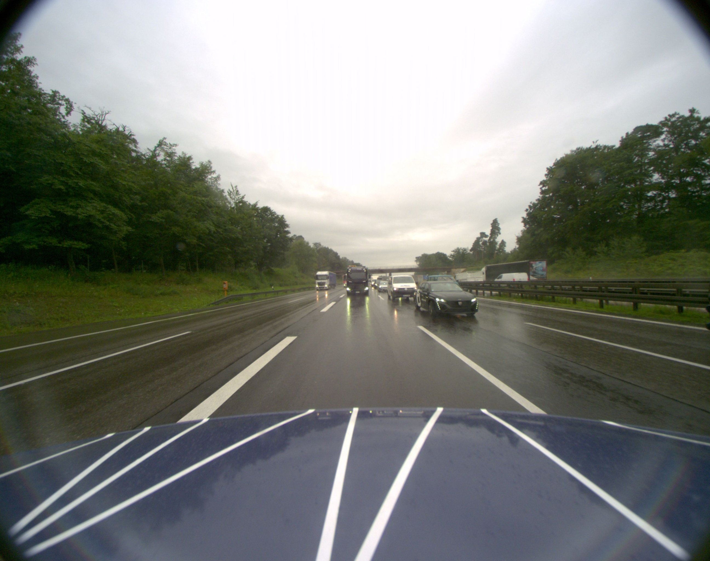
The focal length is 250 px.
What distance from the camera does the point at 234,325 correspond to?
10.2m

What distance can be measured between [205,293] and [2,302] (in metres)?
13.3

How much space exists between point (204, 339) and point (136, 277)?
17.0 meters

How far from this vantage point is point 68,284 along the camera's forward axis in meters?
14.4

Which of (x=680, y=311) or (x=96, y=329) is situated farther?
(x=96, y=329)

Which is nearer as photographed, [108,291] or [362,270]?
[108,291]

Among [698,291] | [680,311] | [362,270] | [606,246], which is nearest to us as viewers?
[698,291]

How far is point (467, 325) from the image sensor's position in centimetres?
879

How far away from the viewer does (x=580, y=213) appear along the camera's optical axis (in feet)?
155

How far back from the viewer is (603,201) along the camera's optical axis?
1702 inches

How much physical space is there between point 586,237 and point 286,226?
59.4 m

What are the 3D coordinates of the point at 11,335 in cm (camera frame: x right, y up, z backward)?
(-1295, -195, -937)

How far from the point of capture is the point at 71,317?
11656mm

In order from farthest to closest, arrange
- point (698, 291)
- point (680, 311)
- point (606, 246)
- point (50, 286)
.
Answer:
point (606, 246)
point (50, 286)
point (680, 311)
point (698, 291)

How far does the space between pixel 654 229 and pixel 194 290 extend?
219ft

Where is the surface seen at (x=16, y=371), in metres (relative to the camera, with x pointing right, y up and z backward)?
(-7.26, -1.89, -5.33)

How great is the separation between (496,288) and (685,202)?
50191 mm

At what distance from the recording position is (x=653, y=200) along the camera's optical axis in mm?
41944

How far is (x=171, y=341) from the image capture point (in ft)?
25.7

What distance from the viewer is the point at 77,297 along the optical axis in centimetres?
1355

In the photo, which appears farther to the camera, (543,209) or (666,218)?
(543,209)

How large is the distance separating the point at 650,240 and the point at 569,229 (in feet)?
36.0

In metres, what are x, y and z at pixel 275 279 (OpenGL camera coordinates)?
(-15.36, 0.71, -47.16)
